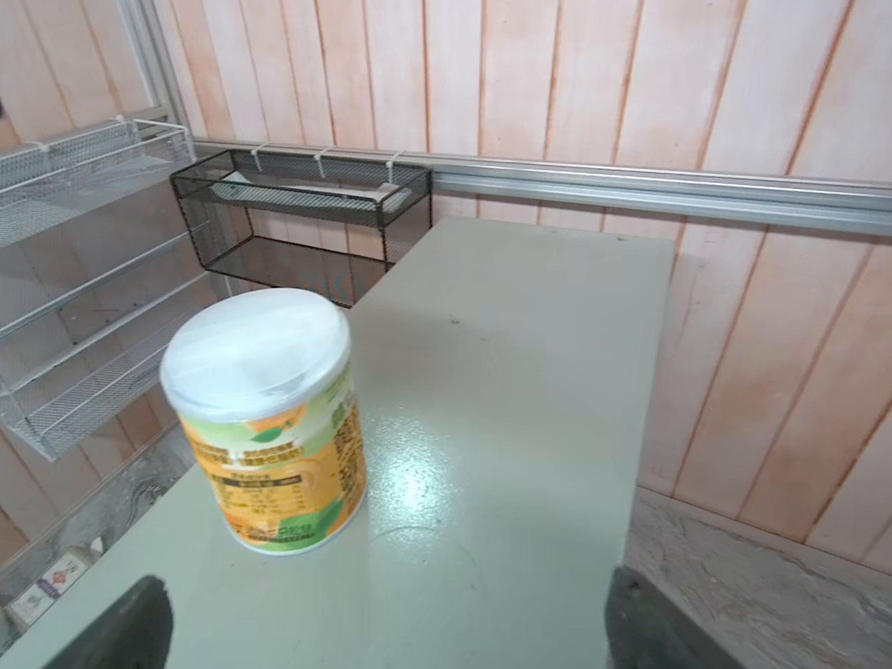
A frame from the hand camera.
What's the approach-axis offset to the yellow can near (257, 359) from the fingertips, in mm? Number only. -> 91
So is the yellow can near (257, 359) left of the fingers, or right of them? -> left
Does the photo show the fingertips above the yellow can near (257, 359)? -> no
